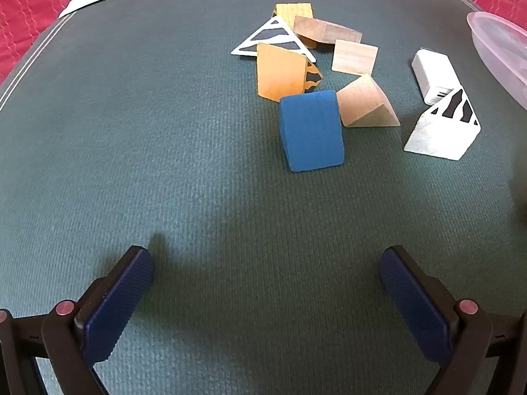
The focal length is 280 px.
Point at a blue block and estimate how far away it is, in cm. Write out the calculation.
Pixel: (309, 118)
Endpoints: (305, 93), (316, 169)
Size in pixels = √((316 - 305)² + (169 - 93)²) = 77 px
Actual size ≈ 3.9 cm
Depth = focal length · actual size / size in pixels = 280 · 3.9 / 77 = 14.2 cm
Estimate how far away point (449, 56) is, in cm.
22.0
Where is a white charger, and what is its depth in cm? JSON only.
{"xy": [434, 73], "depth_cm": 16.5}
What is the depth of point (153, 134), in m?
0.16
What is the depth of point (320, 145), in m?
0.14
